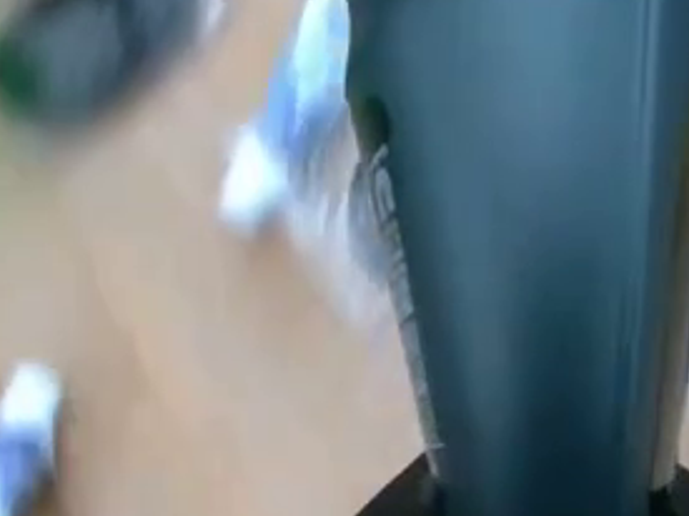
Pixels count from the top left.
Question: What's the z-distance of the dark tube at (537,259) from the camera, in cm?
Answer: 6.3cm

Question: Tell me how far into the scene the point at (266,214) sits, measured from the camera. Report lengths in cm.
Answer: 27.9cm

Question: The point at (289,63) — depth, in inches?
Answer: 11.0in

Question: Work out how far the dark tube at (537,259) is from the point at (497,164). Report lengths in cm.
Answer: 0.8cm

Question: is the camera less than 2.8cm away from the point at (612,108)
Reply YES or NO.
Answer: NO

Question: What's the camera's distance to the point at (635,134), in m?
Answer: 0.060m

